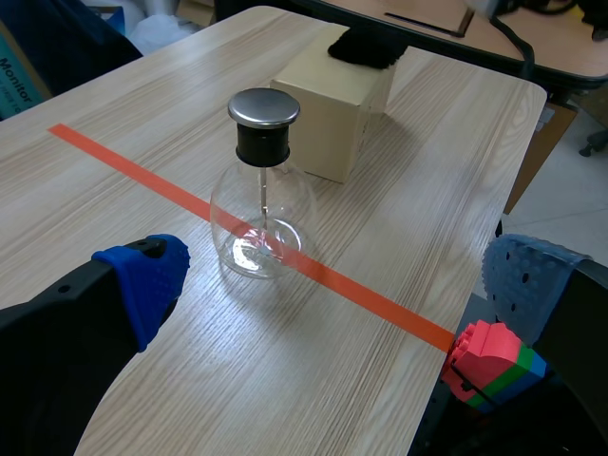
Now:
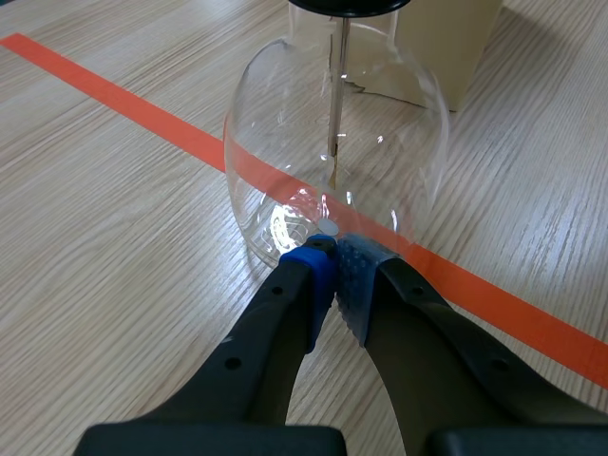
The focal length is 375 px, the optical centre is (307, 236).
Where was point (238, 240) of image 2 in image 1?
[215, 257]
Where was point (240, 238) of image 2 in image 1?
[216, 256]
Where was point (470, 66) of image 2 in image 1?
[347, 159]
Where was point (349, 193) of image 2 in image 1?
[277, 231]
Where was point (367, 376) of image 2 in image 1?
[281, 322]
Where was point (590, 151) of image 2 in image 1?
[415, 207]
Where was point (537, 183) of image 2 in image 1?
[382, 225]
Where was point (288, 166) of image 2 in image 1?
[242, 217]
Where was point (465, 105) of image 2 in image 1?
[350, 179]
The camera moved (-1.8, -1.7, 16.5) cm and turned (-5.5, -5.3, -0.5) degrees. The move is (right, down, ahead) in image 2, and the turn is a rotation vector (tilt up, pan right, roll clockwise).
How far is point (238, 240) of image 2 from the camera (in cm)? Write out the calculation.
In image 1: (215, 257)
Lens distortion: small
Without the rotation = (215, 257) rotated by (5.5, 5.3, 0.5) degrees = (251, 220)
Parallax in y = 220 − 240 = -20 px
Pixels from centre = 220 − 236 = -16 px
Depth = (focal length × move down − pixels from centre × move ahead) / parallax = (375 × (-1.7) − (-16) × 16.5) / (-20) = (-637.5 − (-264)) / (-20) = -373.5 / (-20) = 18.7 cm
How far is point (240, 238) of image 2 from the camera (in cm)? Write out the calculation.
In image 1: (216, 256)
Lens distortion: small
Without the rotation = (216, 256) rotated by (5.5, 5.3, 0.5) degrees = (252, 219)
Parallax in y = 219 − 238 = -19 px
Pixels from centre = 219 − 236 = -17 px
Depth = (focal length × move down − pixels from centre × move ahead) / parallax = (375 × (-1.7) − (-17) × 16.5) / (-19) = (-637.5 − (-280.5)) / (-19) = -357 / (-19) = 18.8 cm
